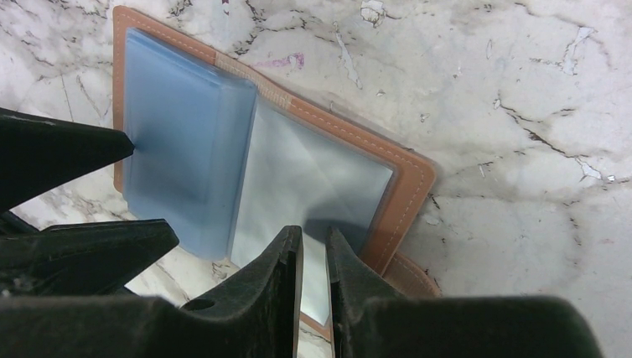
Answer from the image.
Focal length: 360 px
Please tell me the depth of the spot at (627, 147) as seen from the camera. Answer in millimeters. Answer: about 96 millimeters
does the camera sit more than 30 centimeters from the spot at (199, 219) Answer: no
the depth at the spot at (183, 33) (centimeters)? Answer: about 16.0 centimeters
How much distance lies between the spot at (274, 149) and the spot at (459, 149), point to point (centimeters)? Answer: about 7.2 centimeters
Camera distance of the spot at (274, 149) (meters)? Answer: about 0.151 meters
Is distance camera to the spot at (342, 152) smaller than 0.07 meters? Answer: no
